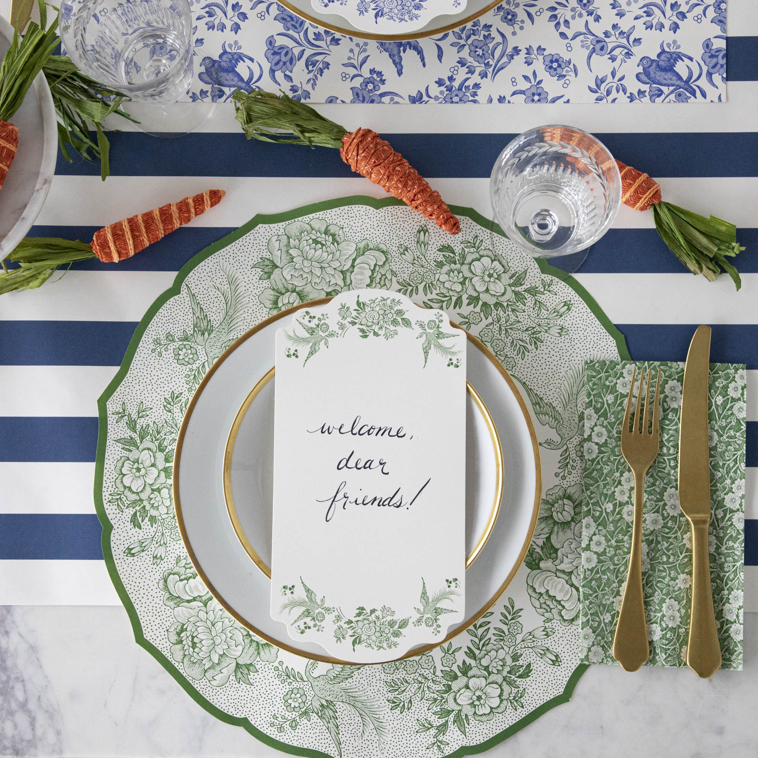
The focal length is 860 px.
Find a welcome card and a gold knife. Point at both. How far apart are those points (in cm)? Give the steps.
Welcome card: pixel (370, 474), depth ≈ 57.9 cm
Gold knife: pixel (697, 501), depth ≈ 60.5 cm
Difference in the image plane ≈ 23.1 cm
Depth difference = 60.5 - 57.9 = 2.6 cm
Straight-line distance = sqrt(difference in the image plane^2 + depth difference^2) = sqrt(23.1^2 + 2.6^2) = 23.2 cm
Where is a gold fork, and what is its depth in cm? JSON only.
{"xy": [638, 464], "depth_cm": 61.2}
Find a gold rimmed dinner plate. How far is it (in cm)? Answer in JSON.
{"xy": [224, 540], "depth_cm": 59.3}
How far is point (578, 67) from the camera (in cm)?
62.7
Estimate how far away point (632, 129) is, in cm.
62.9
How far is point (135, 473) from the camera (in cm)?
62.9
